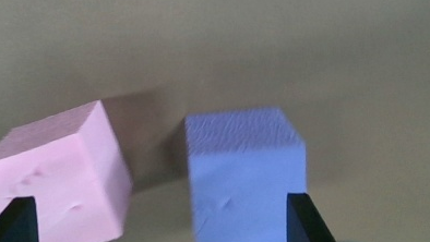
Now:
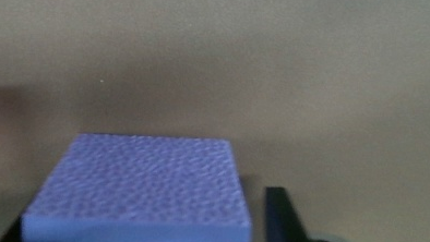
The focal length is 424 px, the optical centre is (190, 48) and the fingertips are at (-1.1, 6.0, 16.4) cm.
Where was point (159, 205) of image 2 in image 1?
[254, 143]
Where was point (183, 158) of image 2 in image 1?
[256, 120]
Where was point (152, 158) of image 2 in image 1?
[238, 122]
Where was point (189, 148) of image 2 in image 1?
[257, 114]
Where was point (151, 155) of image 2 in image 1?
[236, 120]
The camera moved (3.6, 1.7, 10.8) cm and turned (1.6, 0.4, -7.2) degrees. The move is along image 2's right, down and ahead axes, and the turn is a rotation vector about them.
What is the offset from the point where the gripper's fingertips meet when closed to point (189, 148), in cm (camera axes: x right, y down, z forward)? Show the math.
In image 1: (257, 114)
Lens distortion: small
With the camera's turn undone = (257, 114) rotated by (-1.6, -0.4, 7.2) degrees = (245, 134)
Disparity in x = 245 - 189 = 56 px
Pixels from centre = 245 - 190 = 55 px
Depth = (focal length * move right - pixels from centre * move ahead) / disparity = (424 * 3.6 - 55 * 10.8) / 56 = (1526.4 - 594) / 56 = 932.4 / 56 = 16.6 cm
Right of the camera = (x - centre x) * depth / focal length = (189 - 190) * 16.6 / 424 = 0.0 cm
Down from the camera = (y - centre y) * depth / focal length = (148 - 48) * 16.6 / 424 = 3.9 cm
Offset = (right, down, depth) - fingertips = (0.0, 3.9, 16.6) - (-1.1, 6.0, 16.4) = (1.1, -2.1, 0.2) cm
Is that point where the fingertips would close? no
